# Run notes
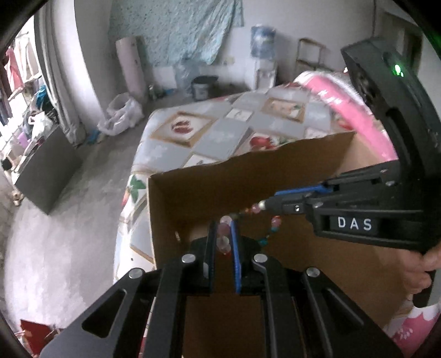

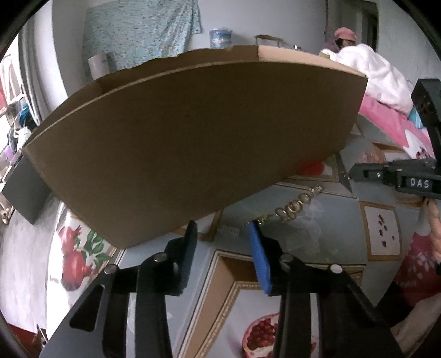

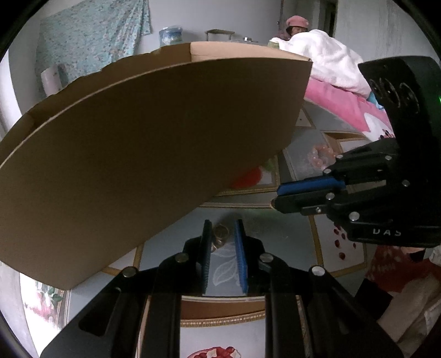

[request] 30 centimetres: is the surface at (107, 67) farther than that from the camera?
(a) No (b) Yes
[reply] (a)
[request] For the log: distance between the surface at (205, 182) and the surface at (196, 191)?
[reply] 1.0 centimetres
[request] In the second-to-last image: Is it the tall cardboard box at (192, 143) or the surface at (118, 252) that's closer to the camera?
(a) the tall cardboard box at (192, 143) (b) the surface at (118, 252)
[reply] (a)
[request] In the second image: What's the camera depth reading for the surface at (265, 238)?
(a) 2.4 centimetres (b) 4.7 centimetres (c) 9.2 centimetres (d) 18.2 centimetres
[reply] (c)
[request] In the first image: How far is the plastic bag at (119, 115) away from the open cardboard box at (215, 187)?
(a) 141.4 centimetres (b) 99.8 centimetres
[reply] (a)
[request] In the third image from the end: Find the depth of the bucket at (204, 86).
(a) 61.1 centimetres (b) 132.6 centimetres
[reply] (b)
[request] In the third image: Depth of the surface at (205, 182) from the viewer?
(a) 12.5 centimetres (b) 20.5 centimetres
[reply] (a)
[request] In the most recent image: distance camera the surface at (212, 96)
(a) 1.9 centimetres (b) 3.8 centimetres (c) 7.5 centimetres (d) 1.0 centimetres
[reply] (c)
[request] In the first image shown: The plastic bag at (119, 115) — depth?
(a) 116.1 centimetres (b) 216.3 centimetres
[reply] (a)
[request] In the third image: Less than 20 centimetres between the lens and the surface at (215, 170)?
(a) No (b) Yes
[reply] (b)
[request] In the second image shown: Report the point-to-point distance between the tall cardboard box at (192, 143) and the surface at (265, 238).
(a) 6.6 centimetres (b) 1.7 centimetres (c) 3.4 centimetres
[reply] (a)
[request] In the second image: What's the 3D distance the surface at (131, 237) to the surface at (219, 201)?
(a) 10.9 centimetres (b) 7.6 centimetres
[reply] (b)
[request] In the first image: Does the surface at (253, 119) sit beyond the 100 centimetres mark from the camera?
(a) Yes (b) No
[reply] (b)
